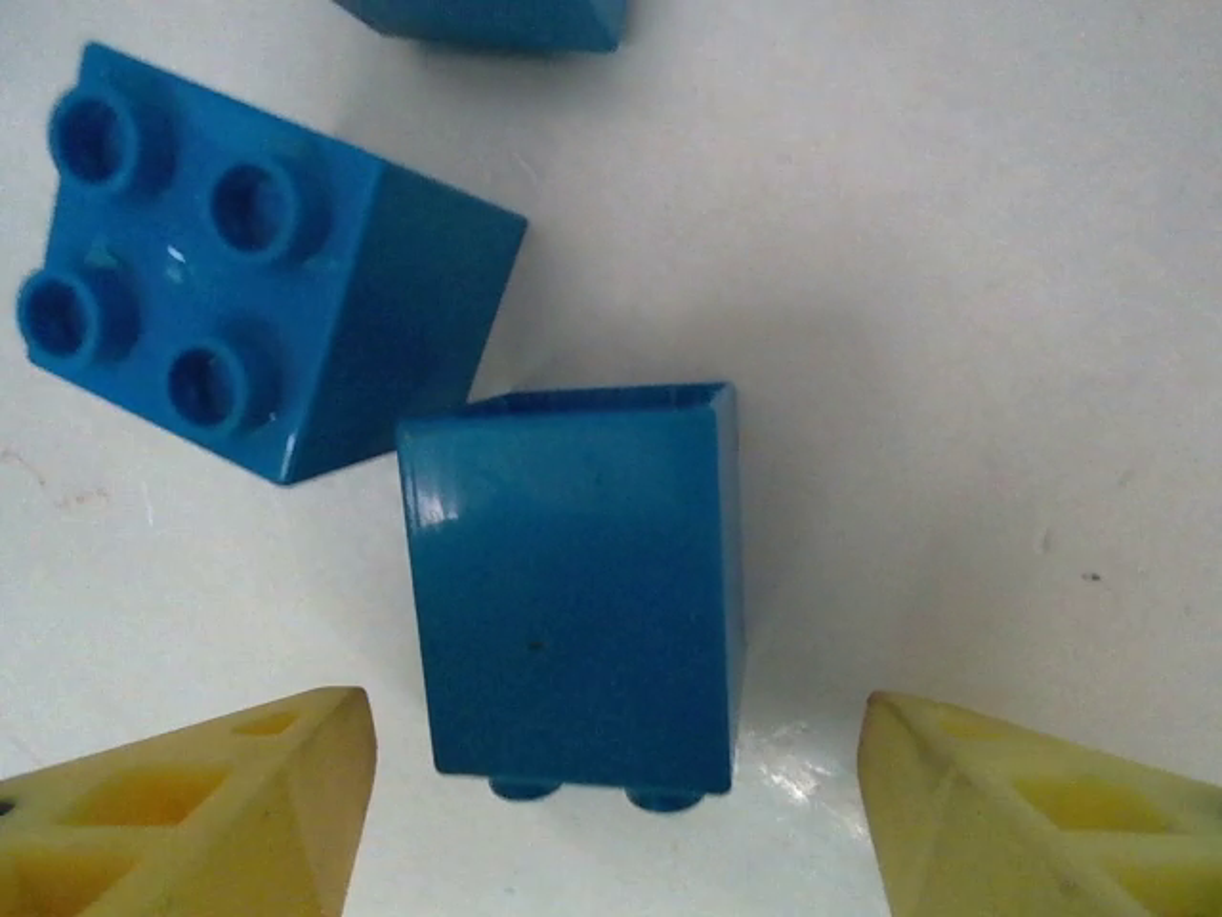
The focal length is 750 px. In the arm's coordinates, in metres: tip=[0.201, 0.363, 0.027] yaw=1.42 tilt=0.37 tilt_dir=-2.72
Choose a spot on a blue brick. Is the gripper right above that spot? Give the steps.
Blue brick: pixel (573, 574)
Where the gripper would land: (618, 726)
Offset right in the picture ≈ -0.001 m
Offset up in the picture ≈ 0.026 m
Picture right, in the arm's axes = (cos(yaw), sin(yaw)) = (cos(1.42), sin(1.42)) = (0.150, 0.989)
Picture up, in the arm's axes = (-sin(yaw), cos(yaw)) = (-0.989, 0.150)
Move = offset right × picture right + offset up × picture up = -0.001 × (0.150, 0.989) + 0.026 × (-0.989, 0.150) = (-0.026, 0.003) m
New position = tip + move = (0.201, 0.363) + (-0.026, 0.003) = (0.175, 0.366) m
Distance to move = √((-0.026)² + 0.003²) = 0.026 m
Lined up (within 0.02 m)? 0.026 ≥ 0.02, so no
